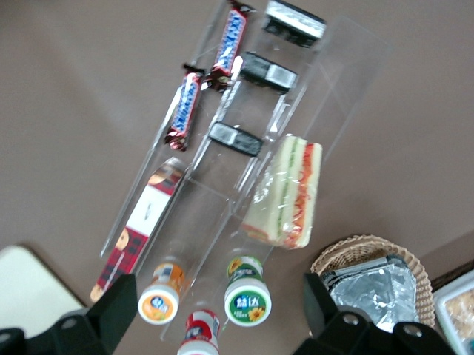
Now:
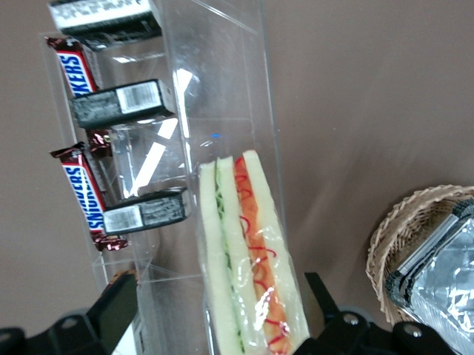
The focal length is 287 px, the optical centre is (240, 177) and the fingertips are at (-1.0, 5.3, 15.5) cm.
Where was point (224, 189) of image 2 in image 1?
[297, 154]
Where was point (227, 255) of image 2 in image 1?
[286, 184]
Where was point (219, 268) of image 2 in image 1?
[281, 187]
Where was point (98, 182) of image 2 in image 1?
[197, 100]
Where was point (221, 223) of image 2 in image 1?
[289, 168]
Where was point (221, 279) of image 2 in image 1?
[280, 193]
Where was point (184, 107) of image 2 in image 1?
[299, 98]
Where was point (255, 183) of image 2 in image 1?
[315, 161]
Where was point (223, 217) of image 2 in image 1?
[291, 166]
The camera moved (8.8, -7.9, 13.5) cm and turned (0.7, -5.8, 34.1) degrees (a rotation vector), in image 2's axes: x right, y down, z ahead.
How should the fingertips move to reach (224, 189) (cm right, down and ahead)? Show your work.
Match in image 1: (297, 154)
Lens distortion: small
Corrected for the turn = (297, 154) rotated by (-0.7, 5.8, -34.1) degrees = (304, 120)
Disparity in x = 304 - 224 = 80 px
Pixels from centre = 304 - 240 = 64 px
Depth = (focal length · move right - pixels from centre · move ahead) / disparity = (287 · 8.8 - 64 · 13.5) / 80 = (2525.6 - 864) / 80 = 1661.6 / 80 = 20.8 cm
Right of the camera = (x - centre x) · depth / focal length = (224 - 240) · 20.8 / 287 = -1.2 cm
Down from the camera = (y - centre y) · depth / focal length = (189 - 177) · 20.8 / 287 = 0.9 cm
Offset = (right, down, depth) - fingertips = (-1.2, 0.9, 20.8) - (-1.0, 5.3, 15.5) = (-0.2, -4.4, 5.3) cm
If I closed now, would that point be between the fingertips? no
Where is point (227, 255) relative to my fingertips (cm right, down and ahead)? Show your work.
Match in image 1: (286, 184)
Lens distortion: small
Corrected for the turn = (286, 184) rotated by (-0.7, 5.8, -34.1) degrees = (312, 151)
Disparity in y = 151 - 255 = -104 px
Pixels from centre = 151 - 177 = -26 px
Depth = (focal length · move down - pixels from centre · move ahead) / disparity = (287 · (-7.9) - (-26) · 13.5) / (-104) = (-2267.3 - (-351)) / (-104) = -1916.3 / (-104) = 18.4 cm
Right of the camera = (x - centre x) · depth / focal length = (227 - 240) · 18.4 / 287 = -0.8 cm
Down from the camera = (y - centre y) · depth / focal length = (255 - 177) · 18.4 / 287 = 5.0 cm
Offset = (right, down, depth) - fingertips = (-0.8, 5.0, 18.4) - (-1.0, 5.3, 15.5) = (0.2, -0.3, 2.9) cm
If I closed now, would that point be between the fingertips? no
